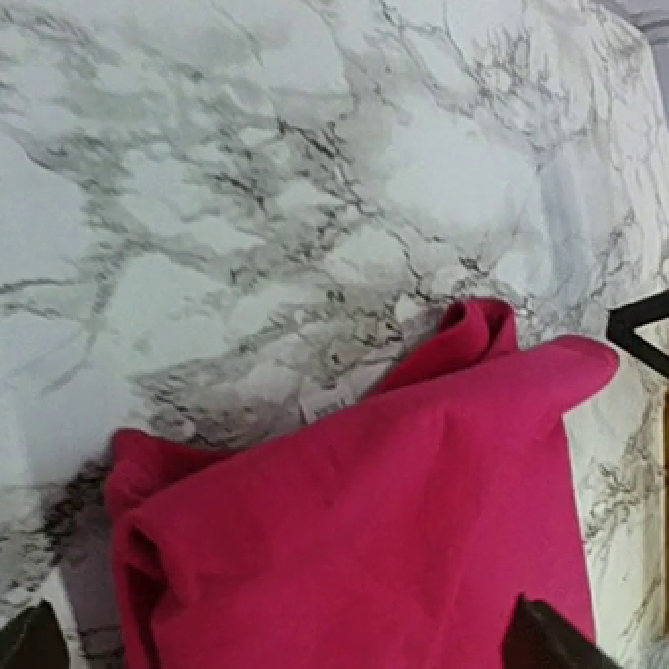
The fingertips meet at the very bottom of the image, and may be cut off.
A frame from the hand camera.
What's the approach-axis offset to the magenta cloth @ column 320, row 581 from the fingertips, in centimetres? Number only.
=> 5.7
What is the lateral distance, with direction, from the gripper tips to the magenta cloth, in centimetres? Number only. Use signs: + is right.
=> 1.0
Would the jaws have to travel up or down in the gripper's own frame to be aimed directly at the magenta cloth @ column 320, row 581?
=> down
